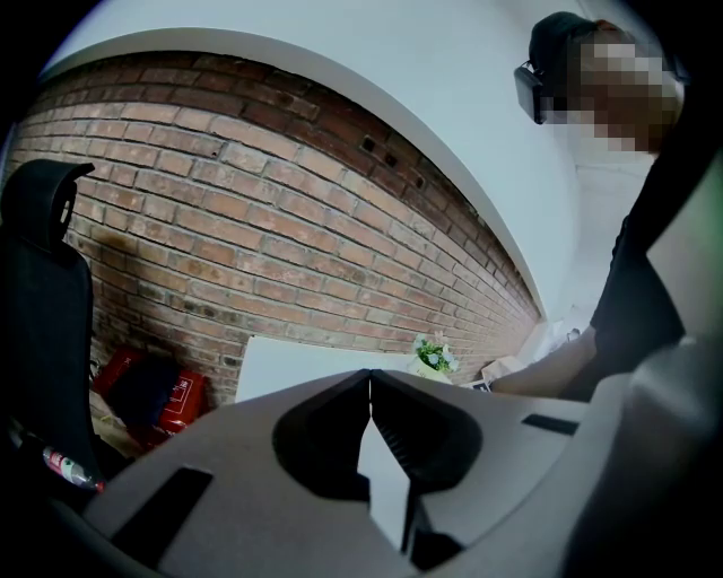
Estimate the distance between the camera and the wall seen at (249,215). (Unit: centimeters) Tell me briefly. -> Maybe 35.0cm.
Depth check: is the spot at (392,340) in front of the spot at (330,321) from the camera's point of view? (Y/N) -> N
distance camera the spot at (480,224)
(Unit: centimeters) Tell me briefly. -> Estimated at 64.6cm.
Compare the depth of the spot at (334,285) and the spot at (458,287); which is closer to the camera? Tell me briefly. -> The spot at (334,285), it seems.
I want to know how far the wall seen at (249,215) is from the spot at (334,285). (Unit: centimeters) Tell me briefly. -> Looks like 30.0cm.
Give the 3D distance separating the spot at (330,321) and the spot at (480,224). (Unit: centimeters) Tell me briefly. -> I get 75.0cm.
What's the z-distance of the spot at (414,189) from the camera? (Unit: centimeters) Tell me briefly. -> About 48.0cm from the camera.
